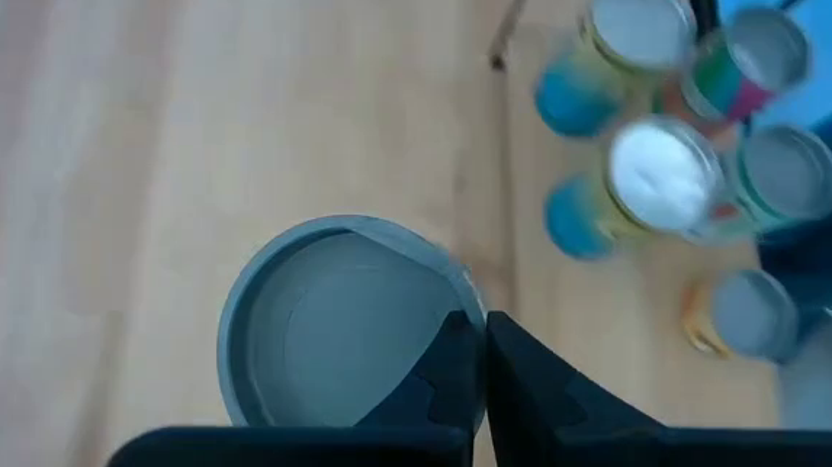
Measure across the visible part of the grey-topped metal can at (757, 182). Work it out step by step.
True size ≈ 5.9 cm
Edges: (745, 139), (770, 229)
Size in pixels = √((770 − 745)² + (229 − 139)²) = 93 px
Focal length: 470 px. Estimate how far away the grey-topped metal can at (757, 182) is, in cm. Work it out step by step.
Distance = focal length × true size ÷ size in pixels = 470 × 5.9 ÷ 93 = 29.8 cm
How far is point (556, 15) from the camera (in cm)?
44.6
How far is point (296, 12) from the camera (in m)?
0.403
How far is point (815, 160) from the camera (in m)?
0.299
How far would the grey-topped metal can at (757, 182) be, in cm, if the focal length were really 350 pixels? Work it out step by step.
Distance = focal length × true size ÷ size in pixels = 350 × 5.9 ÷ 93 = 22.2 cm
